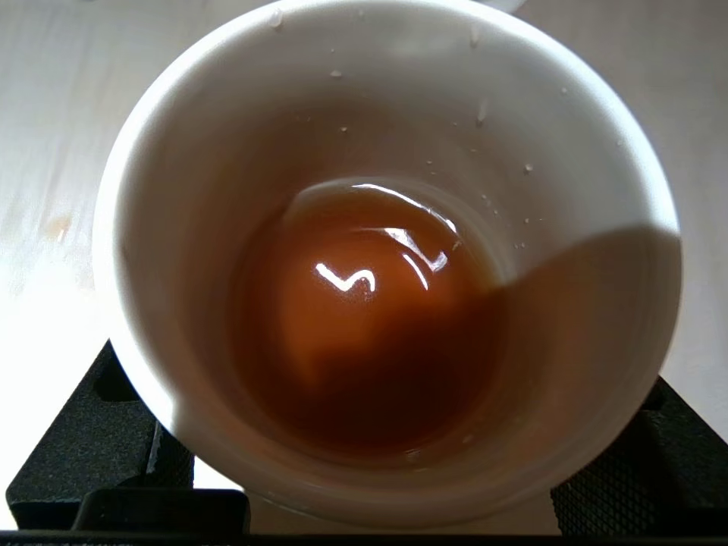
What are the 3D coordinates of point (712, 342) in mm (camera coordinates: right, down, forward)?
(127, 26, 188)

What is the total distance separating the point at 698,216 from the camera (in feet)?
0.682

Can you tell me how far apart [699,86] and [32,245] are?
0.311 meters

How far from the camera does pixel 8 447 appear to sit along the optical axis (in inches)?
6.94

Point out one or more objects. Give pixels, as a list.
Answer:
- cup (384,257)

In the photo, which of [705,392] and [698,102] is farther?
[698,102]

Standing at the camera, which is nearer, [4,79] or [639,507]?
[639,507]

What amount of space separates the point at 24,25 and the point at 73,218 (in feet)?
0.429

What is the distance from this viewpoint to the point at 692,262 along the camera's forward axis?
7.89 inches

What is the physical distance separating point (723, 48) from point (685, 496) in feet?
0.832

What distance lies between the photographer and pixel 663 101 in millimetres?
231

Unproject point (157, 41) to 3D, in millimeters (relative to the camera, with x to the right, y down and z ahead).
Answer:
(-109, -122, 247)

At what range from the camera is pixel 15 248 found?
205mm

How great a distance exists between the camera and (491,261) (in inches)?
4.24

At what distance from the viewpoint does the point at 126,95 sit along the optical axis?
23.5cm

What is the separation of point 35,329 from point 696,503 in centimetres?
22.1

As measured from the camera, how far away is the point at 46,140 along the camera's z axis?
0.225 meters

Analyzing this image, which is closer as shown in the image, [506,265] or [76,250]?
[506,265]
